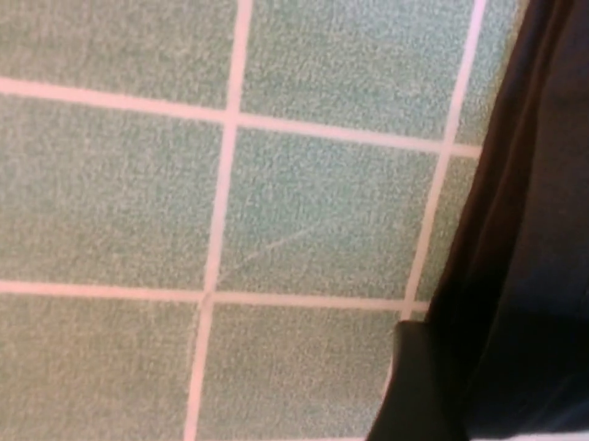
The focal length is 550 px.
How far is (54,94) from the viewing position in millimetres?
103

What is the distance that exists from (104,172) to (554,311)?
0.344 feet

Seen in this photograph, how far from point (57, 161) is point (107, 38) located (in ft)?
0.080

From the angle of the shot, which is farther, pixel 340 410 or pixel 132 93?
pixel 340 410

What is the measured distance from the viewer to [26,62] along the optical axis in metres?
0.101

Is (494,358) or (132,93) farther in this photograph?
(494,358)

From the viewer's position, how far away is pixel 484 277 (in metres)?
0.126

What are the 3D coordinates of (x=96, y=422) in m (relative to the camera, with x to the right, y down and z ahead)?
(-0.043, 0.044, 0.125)

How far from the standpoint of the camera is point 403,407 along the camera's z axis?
84mm

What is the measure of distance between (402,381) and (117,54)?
0.250 ft

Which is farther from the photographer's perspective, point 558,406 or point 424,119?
point 558,406

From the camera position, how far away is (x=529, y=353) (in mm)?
131

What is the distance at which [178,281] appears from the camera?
118 millimetres

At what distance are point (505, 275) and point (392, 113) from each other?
47mm

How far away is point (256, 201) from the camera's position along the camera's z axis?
0.116 metres

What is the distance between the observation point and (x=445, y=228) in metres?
0.126

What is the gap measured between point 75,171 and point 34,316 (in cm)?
3.1

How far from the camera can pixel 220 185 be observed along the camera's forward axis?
11.4cm

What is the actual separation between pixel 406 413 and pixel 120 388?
6.9 cm

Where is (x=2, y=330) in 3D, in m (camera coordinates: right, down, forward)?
(-0.058, 0.022, 0.115)

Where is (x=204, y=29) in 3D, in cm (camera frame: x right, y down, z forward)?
(-1.7, -3.5, 10.4)
